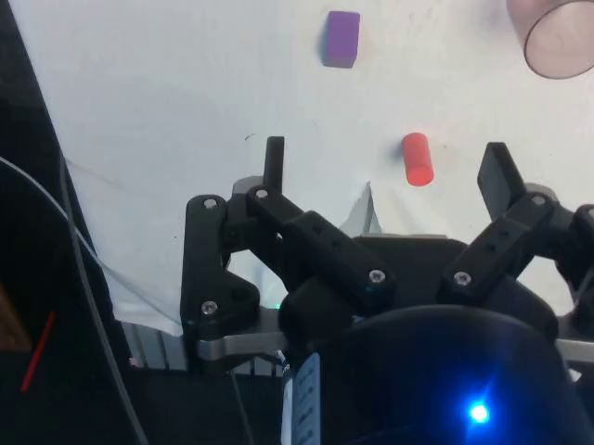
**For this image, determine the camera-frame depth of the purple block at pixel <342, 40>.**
I'd say 0.527 m.

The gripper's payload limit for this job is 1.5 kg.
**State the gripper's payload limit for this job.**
The payload limit is 1.5 kg.

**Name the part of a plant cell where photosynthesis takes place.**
The chloroplast

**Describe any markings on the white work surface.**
It is mostly plain, with a few small dark marks.

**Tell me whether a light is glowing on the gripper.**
Yes, it is glowing.

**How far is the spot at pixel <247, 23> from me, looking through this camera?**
The depth is 0.542 m.

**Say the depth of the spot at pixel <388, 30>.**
That's 0.540 m.

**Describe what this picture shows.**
A black robotic gripper hovers over a white surface holding a purple block, a red cylinder and a translucent cup.

